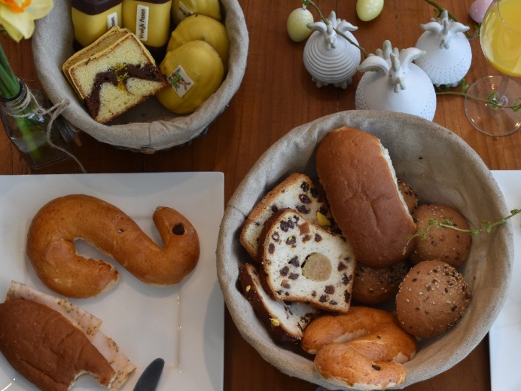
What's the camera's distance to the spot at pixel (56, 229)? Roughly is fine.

104 centimeters

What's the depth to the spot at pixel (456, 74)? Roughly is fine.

109 centimeters

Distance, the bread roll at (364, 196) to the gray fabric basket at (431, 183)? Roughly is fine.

9 centimeters

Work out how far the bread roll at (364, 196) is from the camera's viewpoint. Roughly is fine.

99 centimeters

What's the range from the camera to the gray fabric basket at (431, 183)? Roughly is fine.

104 centimeters

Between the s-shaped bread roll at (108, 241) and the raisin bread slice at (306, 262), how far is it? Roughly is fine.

21 centimeters

